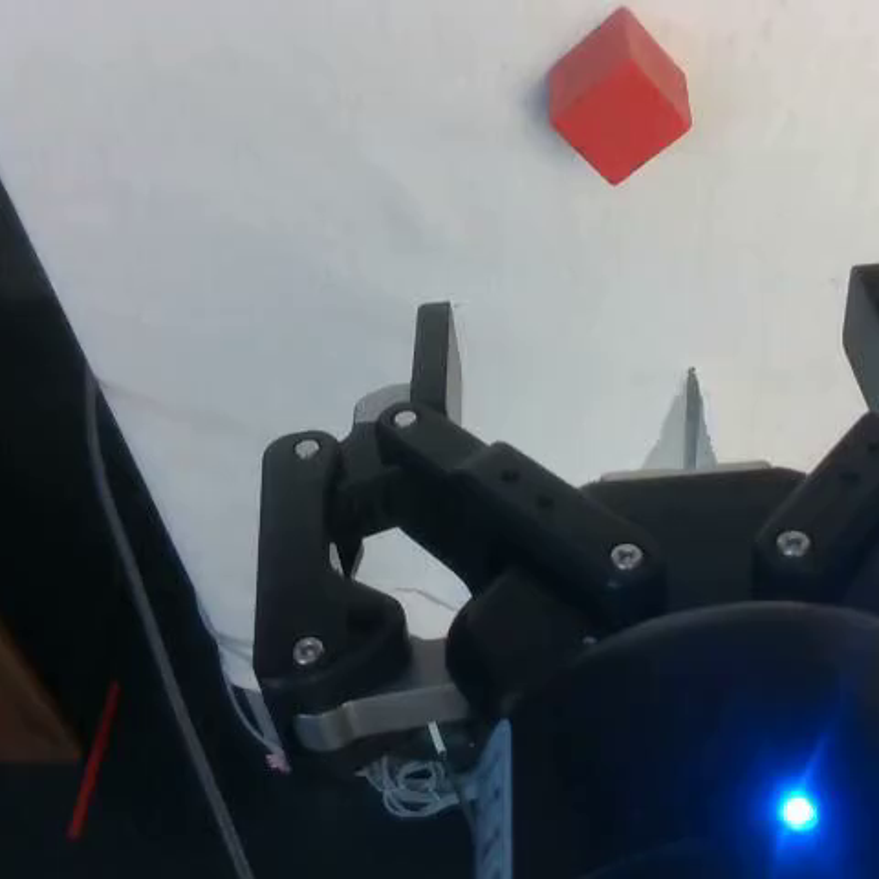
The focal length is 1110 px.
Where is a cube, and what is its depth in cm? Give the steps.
Location: (616, 94)
Endpoints: (573, 48), (660, 152)
Apparent size = sqrt((660 - 573)^2 + (152 - 48)^2) = 136 px
Actual size ≈ 6.8 cm
Depth = focal length * actual size / apparent size = 1110 * 6.8 / 136 = 55.5 cm
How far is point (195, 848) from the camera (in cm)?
110.7
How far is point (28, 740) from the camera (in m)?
1.13
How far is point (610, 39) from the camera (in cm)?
52.0
